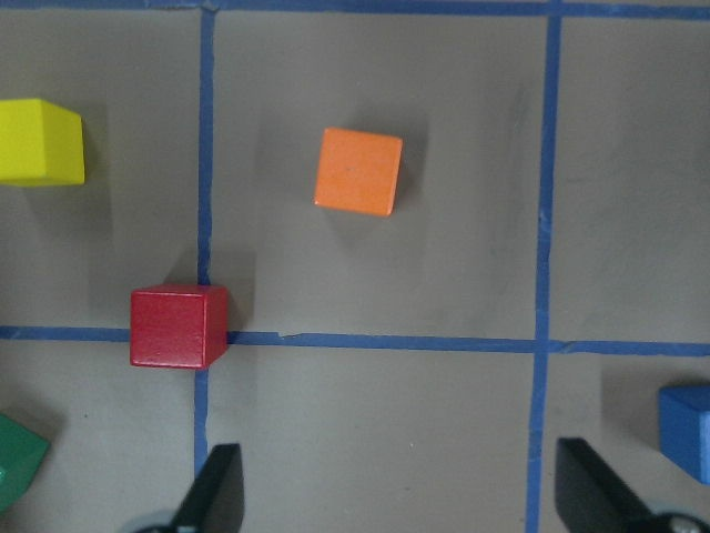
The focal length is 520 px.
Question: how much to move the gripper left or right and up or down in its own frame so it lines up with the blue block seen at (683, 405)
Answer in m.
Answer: Right 0.205 meters; down 0.055 meters.

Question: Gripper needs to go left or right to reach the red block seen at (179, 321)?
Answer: Left.

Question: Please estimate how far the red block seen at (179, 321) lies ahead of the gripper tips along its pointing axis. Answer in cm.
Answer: 16.6 centimeters.

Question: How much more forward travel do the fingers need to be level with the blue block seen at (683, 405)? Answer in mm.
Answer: 177 millimeters.

